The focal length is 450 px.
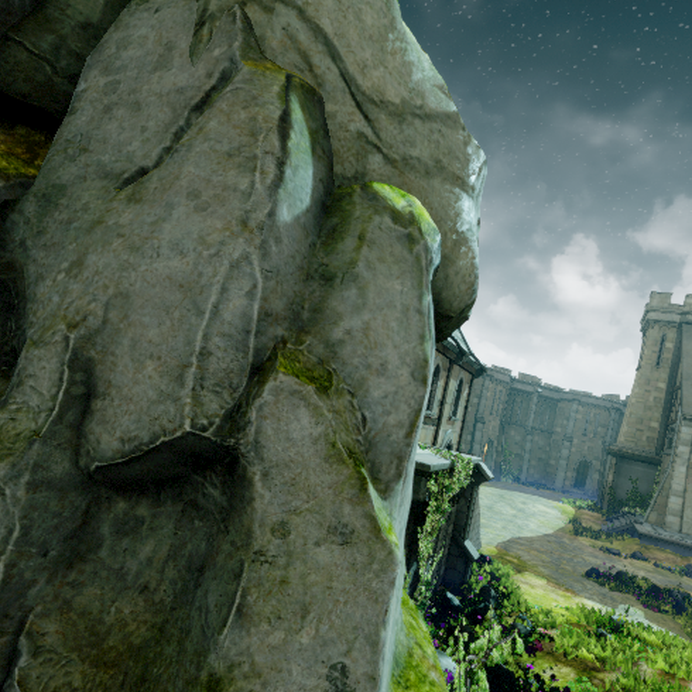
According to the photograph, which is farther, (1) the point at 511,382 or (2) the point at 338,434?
(1) the point at 511,382

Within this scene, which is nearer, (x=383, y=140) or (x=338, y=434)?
(x=338, y=434)

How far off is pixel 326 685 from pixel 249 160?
141 inches

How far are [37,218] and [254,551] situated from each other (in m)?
3.21

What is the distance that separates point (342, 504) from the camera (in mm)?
2977

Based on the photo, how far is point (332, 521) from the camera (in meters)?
2.94

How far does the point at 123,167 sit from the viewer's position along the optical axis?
399 cm

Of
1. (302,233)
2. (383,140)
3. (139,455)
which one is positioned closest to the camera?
(139,455)

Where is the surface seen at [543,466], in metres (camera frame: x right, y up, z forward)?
(20.84, -12.77, 45.26)

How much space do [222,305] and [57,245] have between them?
161 cm

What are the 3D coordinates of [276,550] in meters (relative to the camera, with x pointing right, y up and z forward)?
(-0.45, -1.32, 2.84)

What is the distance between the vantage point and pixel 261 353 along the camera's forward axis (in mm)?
3313

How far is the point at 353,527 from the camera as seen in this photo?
2.95 meters

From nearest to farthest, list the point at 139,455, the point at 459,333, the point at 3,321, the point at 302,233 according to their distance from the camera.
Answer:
the point at 139,455
the point at 302,233
the point at 3,321
the point at 459,333

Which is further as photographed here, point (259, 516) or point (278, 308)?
point (278, 308)

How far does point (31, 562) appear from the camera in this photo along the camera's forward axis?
300 cm

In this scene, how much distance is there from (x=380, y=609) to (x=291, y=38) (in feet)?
15.2

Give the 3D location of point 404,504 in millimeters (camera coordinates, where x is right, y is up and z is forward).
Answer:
(535, -1443, 3944)

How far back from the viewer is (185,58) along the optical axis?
4.16 metres

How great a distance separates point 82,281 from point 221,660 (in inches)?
107

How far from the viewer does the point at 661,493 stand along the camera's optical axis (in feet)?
80.9

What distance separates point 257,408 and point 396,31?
4.11 m

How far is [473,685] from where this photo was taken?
186 inches
